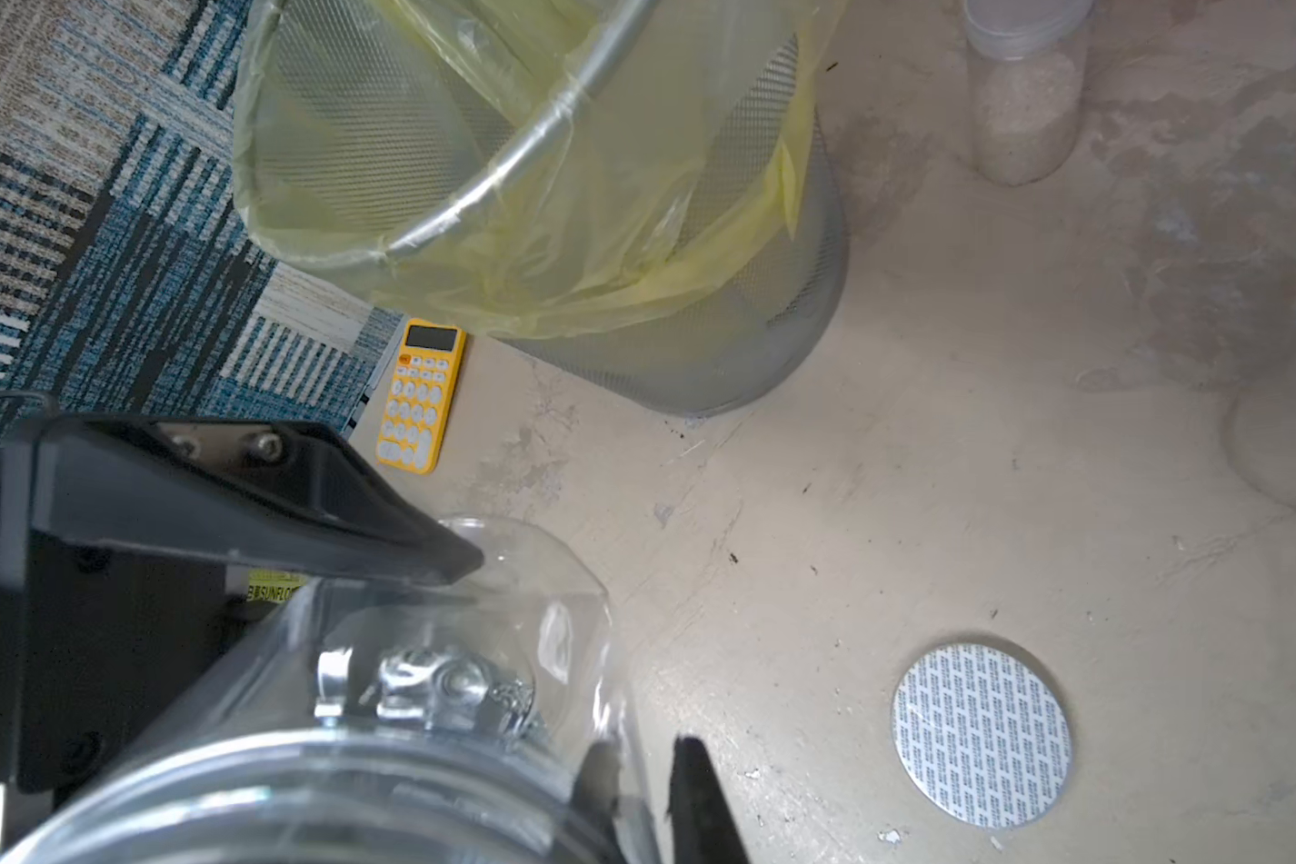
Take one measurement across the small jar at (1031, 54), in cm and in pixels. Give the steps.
Real span ~ 6.0 cm
Edges: (970, 46), (1084, 61)
Span in the image = sqrt((1084 - 970)**2 + (61 - 46)**2) = 115 px
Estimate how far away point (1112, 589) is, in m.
0.316
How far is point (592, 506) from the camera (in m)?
0.486
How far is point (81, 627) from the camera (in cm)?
13.4
